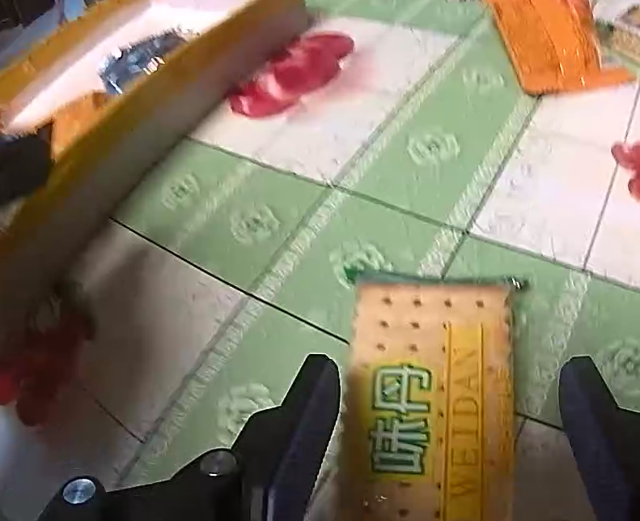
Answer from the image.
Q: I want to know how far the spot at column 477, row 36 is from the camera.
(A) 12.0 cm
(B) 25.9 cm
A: (B) 25.9 cm
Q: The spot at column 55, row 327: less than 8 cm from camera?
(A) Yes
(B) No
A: (B) No
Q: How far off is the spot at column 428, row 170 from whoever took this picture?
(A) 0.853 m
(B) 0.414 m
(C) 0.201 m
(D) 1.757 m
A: (C) 0.201 m
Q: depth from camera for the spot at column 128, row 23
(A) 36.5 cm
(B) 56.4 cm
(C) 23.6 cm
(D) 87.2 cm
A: (A) 36.5 cm
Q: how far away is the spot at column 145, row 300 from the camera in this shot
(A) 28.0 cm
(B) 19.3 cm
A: (B) 19.3 cm
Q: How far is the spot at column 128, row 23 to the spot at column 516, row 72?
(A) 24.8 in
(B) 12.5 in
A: (B) 12.5 in
